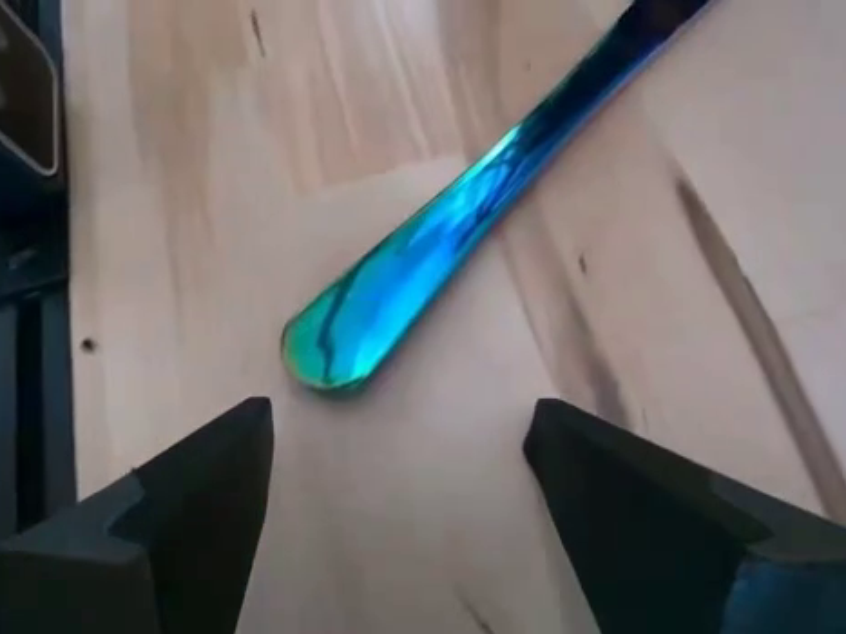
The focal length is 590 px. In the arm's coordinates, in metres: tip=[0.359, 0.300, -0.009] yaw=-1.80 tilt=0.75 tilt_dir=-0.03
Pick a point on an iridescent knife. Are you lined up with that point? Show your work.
Iridescent knife: at (343, 336)
Spot straight below the gripper: (413, 427)
Offset right in the picture ≈ -0.012 m
Offset up in the picture ≈ 0.018 m
Picture right, in the arm's axes = (cos(yaw), sin(yaw)) = (cos(-1.80), sin(-1.80)) = (-0.227, -0.974)
Picture up, in the arm's axes = (-sin(yaw), cos(yaw)) = (0.974, -0.227)
Move = offset right × picture right + offset up × picture up = -0.012 × (-0.227, -0.974) + 0.018 × (0.974, -0.227) = (0.020, 0.008) m
Goal = tip + move = (0.359, 0.300) + (0.020, 0.008) = (0.379, 0.308) m
Distance to move = √(0.020² + 0.008²) = 0.022 m
Lined up (within 0.02 m)? 0.022 ≥ 0.02, so no
